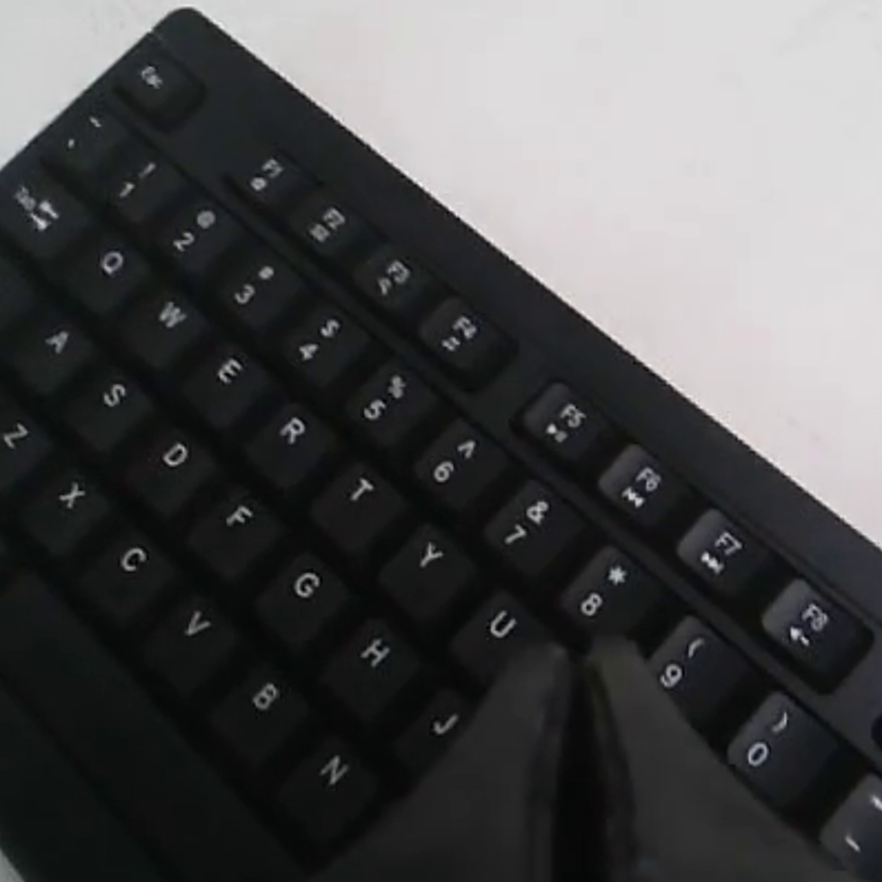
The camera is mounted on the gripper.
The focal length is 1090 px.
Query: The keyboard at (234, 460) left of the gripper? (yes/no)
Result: yes
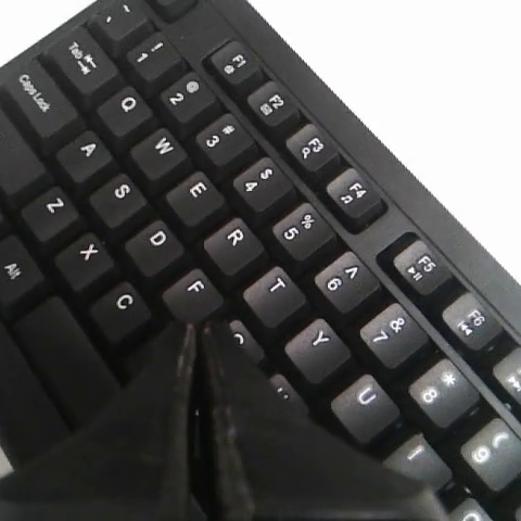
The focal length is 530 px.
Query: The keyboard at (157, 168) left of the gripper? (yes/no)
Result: yes
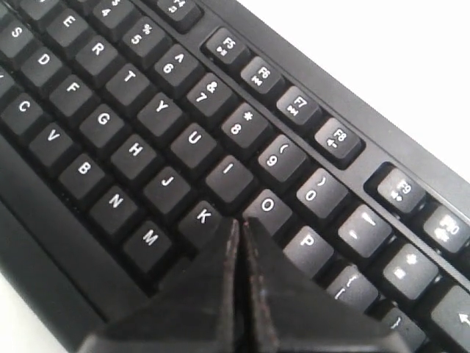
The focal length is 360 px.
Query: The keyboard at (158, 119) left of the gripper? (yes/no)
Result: yes
